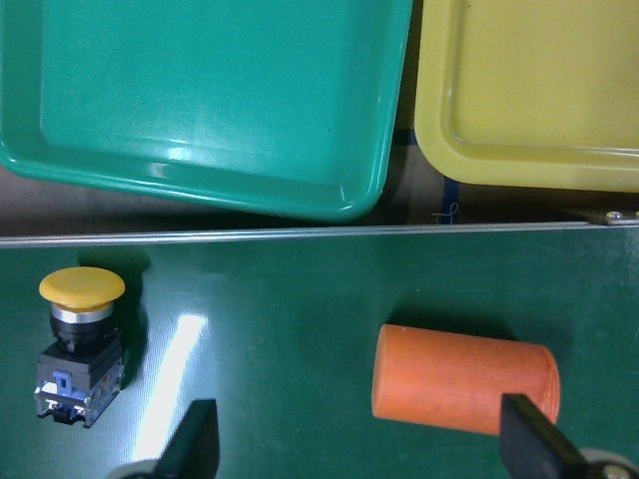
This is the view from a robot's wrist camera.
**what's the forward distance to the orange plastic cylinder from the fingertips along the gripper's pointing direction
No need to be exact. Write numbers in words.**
six centimetres

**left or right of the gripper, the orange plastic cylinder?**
right

